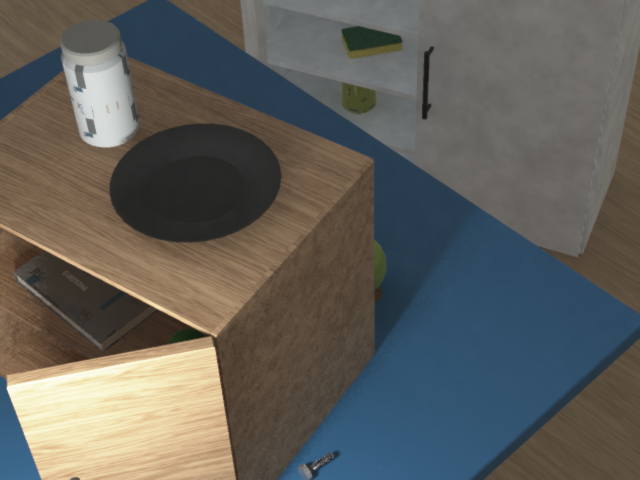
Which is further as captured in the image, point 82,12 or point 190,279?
point 82,12

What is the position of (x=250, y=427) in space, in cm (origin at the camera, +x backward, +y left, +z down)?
(-118.8, 6.9, 18.7)

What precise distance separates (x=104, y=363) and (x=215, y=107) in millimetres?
346

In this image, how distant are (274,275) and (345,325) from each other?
0.223m

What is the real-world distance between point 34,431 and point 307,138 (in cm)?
39.8

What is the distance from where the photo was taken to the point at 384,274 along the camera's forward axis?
4.788ft

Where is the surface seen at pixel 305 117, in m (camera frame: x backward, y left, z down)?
(-1.723, 0.021, -0.177)

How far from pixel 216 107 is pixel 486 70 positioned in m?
1.109

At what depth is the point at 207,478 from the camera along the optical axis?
3.867 feet

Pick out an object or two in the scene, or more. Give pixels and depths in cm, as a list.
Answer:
- jar [99,83]: 115.3 cm

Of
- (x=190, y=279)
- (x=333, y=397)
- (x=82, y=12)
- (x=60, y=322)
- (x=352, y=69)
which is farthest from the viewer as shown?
(x=82, y=12)

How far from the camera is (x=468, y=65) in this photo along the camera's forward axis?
2.275 m

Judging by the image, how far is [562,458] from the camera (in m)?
2.175

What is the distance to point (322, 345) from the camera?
1.267 meters

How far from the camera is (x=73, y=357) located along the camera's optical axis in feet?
4.678

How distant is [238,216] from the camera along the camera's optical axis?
1.130 meters

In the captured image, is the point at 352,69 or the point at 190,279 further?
the point at 352,69

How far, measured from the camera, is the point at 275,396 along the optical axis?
3.975 ft
